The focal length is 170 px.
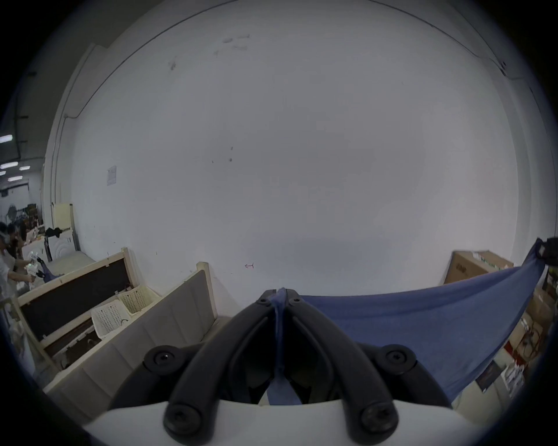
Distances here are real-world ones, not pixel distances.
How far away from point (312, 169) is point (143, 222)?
3.900ft

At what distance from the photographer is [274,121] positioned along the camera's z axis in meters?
0.690

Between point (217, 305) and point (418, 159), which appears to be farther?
point (217, 305)

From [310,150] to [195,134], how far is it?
25.08 inches

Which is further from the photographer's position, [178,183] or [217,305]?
[217,305]

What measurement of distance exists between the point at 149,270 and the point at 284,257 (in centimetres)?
109.8

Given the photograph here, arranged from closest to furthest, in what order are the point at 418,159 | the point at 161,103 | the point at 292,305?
the point at 292,305
the point at 418,159
the point at 161,103

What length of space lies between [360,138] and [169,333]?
1224 millimetres

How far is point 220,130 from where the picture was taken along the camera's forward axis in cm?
73.7

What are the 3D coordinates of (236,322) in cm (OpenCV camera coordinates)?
(-2.1, 4.9, 7.1)

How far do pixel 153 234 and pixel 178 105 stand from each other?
0.882 metres

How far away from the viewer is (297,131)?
68.4 centimetres

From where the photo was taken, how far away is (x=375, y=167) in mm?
656

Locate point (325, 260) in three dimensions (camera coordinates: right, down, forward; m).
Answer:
(0.225, 0.181, 0.779)

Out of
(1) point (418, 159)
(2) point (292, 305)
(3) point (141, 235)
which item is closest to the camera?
(2) point (292, 305)

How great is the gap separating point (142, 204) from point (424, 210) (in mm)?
1758

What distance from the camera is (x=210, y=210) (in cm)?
82.7

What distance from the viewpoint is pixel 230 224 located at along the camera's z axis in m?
0.821

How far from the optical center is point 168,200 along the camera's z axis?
2.841 ft

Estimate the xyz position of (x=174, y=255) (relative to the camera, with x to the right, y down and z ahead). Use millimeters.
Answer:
(-687, 205, 932)

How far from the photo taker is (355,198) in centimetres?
70.1

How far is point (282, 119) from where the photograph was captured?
682mm
